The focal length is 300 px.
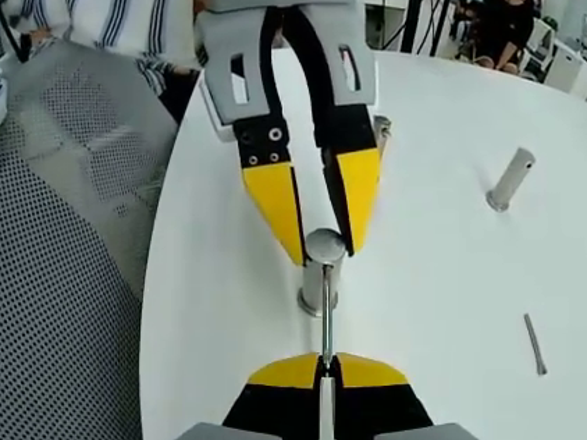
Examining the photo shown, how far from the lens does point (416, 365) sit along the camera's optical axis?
0.507 feet

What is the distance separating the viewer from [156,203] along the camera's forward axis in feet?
0.88

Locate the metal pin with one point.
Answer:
(319, 276)

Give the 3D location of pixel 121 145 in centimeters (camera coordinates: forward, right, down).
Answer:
(23.4, -16.0, -6.9)

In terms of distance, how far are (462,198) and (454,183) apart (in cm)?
2.0

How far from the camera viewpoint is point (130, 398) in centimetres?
16.3

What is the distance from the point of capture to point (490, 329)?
0.17 m

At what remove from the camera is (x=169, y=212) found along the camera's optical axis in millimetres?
232

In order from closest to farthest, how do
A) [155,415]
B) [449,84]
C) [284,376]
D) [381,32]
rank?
[284,376]
[155,415]
[449,84]
[381,32]

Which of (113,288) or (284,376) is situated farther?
(113,288)

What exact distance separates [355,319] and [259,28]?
6.81 inches

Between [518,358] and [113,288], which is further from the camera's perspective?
[113,288]

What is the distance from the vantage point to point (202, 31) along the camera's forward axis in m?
0.12

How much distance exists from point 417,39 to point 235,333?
2.09 metres

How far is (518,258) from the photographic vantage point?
0.20m

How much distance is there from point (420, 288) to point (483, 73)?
558 millimetres

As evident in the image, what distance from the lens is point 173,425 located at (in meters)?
0.13

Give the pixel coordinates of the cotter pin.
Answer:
(327, 316)

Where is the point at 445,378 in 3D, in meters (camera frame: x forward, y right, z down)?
(0.147, 0.094, 0.099)
